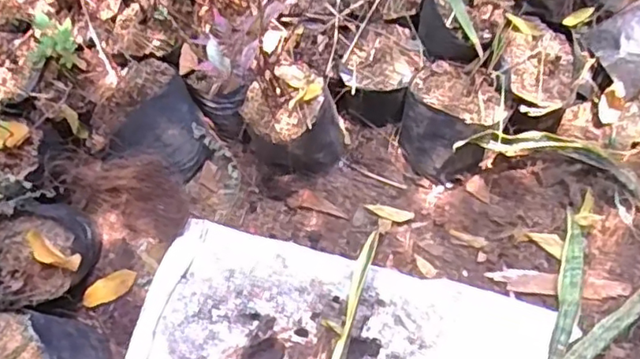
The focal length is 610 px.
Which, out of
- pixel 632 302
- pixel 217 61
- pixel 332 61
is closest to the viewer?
pixel 217 61

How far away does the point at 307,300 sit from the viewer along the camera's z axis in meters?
0.750

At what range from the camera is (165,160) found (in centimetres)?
76.9

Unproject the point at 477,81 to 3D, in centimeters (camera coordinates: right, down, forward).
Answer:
(18.6, -11.6, 72.0)

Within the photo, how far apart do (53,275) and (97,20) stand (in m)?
0.328

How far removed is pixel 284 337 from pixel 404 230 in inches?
7.96

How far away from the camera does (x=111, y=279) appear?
76.5 centimetres

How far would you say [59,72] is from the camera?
0.752 m

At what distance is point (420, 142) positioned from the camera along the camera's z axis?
0.743 metres

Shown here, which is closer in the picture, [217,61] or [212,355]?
[217,61]

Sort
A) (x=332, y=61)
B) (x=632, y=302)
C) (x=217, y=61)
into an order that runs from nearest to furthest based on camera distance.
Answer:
(x=217, y=61)
(x=632, y=302)
(x=332, y=61)

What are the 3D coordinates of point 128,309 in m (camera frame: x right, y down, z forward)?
(-0.240, 0.164, 0.764)

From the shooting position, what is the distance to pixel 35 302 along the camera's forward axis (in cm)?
67.2

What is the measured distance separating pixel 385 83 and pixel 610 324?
0.381m

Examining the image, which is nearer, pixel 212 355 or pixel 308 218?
pixel 212 355

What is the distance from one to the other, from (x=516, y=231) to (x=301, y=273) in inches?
10.78

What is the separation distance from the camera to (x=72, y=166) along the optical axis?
742mm

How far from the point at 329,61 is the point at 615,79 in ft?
1.129

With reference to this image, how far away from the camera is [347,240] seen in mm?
792

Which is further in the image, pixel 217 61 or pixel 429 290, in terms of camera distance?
pixel 429 290

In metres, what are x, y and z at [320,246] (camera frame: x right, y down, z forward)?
(0.001, 0.085, 0.778)

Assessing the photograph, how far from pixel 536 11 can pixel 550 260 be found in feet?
1.008

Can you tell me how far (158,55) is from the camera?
771 millimetres
